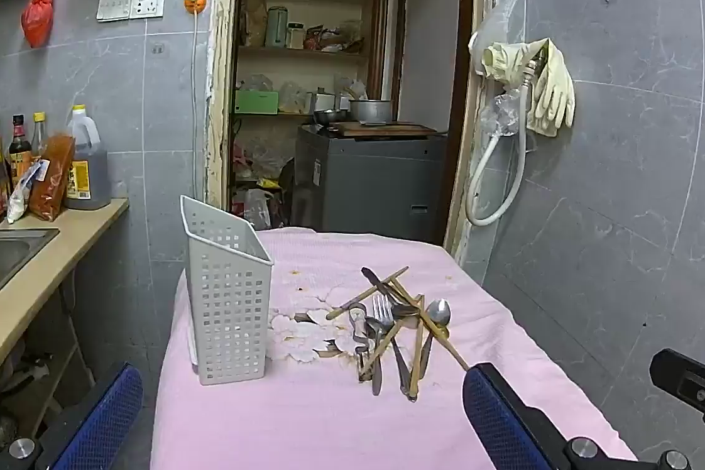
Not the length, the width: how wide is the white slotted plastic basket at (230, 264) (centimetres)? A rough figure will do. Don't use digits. Seven centimetres
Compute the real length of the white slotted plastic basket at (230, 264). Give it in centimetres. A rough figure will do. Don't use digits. Eighteen centimetres
